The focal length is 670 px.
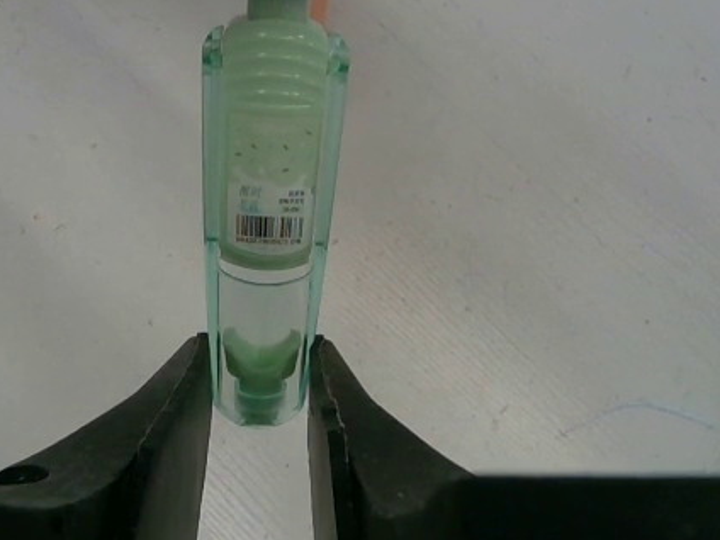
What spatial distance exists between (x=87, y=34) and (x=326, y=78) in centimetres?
26.6

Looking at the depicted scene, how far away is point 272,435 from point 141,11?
0.743 feet

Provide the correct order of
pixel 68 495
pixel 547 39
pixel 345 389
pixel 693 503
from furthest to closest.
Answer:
pixel 547 39, pixel 345 389, pixel 68 495, pixel 693 503

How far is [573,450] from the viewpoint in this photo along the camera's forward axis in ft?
1.074

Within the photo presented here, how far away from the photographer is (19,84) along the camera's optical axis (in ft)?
1.074

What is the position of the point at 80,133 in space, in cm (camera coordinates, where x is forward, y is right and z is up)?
(32.7, -14.3, 7.0)

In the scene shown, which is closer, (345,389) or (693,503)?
(693,503)

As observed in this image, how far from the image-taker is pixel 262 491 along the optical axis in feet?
1.034

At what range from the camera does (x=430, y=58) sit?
1.124ft

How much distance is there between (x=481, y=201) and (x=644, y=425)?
132mm

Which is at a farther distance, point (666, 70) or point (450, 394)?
point (666, 70)

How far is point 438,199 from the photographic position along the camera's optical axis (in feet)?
1.101

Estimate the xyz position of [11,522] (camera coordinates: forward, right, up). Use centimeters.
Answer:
(4.2, -2.3, -1.7)

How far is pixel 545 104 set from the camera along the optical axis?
1.128 ft

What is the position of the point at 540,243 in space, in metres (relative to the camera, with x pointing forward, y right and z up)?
(0.337, 0.087, 0.013)

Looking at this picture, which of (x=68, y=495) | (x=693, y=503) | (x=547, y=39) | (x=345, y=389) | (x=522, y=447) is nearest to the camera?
(x=693, y=503)

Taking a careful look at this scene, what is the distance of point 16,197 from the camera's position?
0.321 metres

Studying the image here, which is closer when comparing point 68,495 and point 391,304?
point 68,495

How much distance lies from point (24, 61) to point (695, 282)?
0.355 m

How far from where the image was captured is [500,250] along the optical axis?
335 mm

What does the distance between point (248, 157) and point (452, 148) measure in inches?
9.17

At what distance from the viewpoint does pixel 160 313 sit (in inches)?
12.62

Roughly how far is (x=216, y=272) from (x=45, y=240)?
23.1 centimetres
